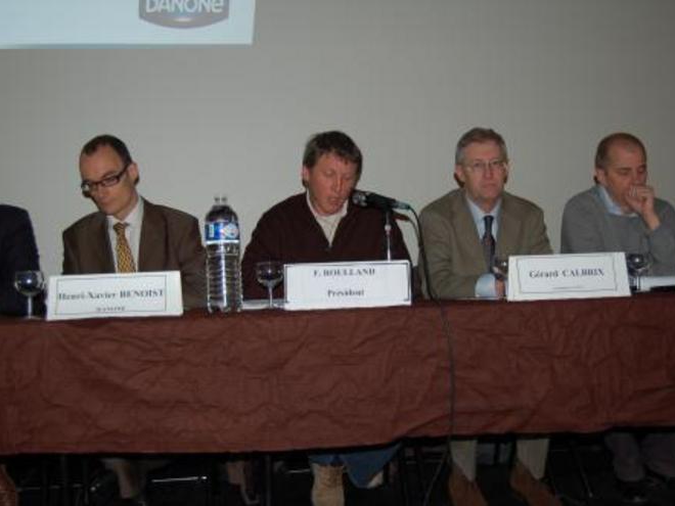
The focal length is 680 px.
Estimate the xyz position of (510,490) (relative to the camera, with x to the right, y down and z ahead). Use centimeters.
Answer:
(76, 104, 298)

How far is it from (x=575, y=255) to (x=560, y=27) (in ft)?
7.71

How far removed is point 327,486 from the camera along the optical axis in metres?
2.50

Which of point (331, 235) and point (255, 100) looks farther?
point (255, 100)

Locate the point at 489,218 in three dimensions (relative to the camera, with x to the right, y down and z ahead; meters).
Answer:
(0.65, -0.15, 2.92)

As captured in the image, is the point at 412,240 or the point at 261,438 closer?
the point at 261,438

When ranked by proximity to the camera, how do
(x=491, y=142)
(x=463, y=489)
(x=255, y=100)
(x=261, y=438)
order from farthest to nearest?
(x=255, y=100)
(x=491, y=142)
(x=463, y=489)
(x=261, y=438)

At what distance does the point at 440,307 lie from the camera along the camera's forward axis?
180cm

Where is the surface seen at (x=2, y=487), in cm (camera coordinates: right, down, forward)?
(-129, 90, 264)

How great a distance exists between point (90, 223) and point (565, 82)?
8.65ft

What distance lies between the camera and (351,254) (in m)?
2.97

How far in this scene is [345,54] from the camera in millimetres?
3683

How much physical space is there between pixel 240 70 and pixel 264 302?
1.85 meters

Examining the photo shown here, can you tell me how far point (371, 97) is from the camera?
369 centimetres

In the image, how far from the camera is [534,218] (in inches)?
116

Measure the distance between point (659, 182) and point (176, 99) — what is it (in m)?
2.74

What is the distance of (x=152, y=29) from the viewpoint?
3476mm

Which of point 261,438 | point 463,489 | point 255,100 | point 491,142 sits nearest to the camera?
point 261,438

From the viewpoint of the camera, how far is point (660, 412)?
177cm

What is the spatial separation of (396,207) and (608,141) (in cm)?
152

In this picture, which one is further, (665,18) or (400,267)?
(665,18)

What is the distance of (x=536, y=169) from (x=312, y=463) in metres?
2.17

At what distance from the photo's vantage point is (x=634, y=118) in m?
3.85
